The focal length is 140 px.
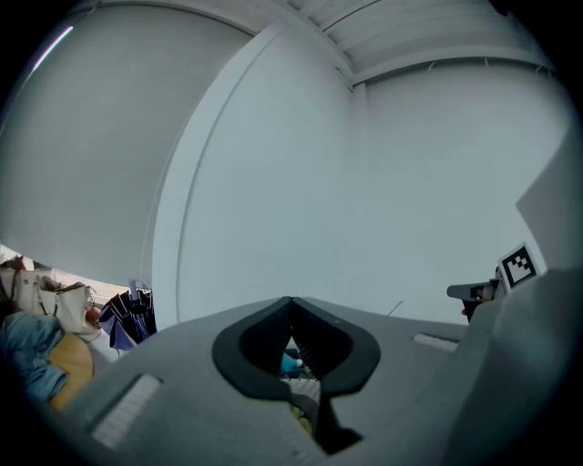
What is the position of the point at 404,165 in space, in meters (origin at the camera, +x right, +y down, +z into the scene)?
(0.753, -0.437, 0.694)

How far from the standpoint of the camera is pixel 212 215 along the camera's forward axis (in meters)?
0.501

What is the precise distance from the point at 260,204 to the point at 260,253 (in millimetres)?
233

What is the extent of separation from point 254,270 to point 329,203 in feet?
2.082

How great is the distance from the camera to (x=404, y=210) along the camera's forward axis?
68.6cm

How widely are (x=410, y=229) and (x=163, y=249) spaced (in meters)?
1.179

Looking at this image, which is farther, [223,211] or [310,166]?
[310,166]

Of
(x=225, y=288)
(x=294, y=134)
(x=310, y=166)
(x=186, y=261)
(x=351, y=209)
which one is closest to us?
(x=186, y=261)

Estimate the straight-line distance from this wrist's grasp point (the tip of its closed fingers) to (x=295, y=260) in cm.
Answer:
68.7

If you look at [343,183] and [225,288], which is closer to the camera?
[225,288]

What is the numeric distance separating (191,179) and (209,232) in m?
0.213

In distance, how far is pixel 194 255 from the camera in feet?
1.561

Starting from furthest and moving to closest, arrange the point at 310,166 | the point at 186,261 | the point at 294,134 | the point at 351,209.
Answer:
the point at 351,209
the point at 310,166
the point at 294,134
the point at 186,261

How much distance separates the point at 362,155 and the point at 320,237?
731 millimetres

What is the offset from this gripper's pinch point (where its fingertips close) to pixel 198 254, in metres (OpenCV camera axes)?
(-0.372, 0.037, 0.374)

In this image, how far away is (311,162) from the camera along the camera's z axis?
2.494 ft

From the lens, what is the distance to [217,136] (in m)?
0.455

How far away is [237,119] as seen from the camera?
0.484 m

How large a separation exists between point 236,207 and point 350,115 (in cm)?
131.8

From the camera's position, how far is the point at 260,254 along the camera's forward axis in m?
0.650

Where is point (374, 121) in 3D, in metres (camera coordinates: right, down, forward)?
(0.703, -0.916, 0.849)

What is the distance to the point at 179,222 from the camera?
41.6cm

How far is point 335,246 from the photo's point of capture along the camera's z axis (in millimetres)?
993

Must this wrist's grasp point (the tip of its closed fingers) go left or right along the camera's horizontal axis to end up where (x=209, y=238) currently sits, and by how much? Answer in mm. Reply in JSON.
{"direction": "left", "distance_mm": 328}

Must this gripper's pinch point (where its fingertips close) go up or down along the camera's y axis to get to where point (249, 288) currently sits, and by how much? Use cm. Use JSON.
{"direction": "down", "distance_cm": 22.9}

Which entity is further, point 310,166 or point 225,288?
point 310,166

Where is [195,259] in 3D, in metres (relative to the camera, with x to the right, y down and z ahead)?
(-0.375, 0.112, 0.480)
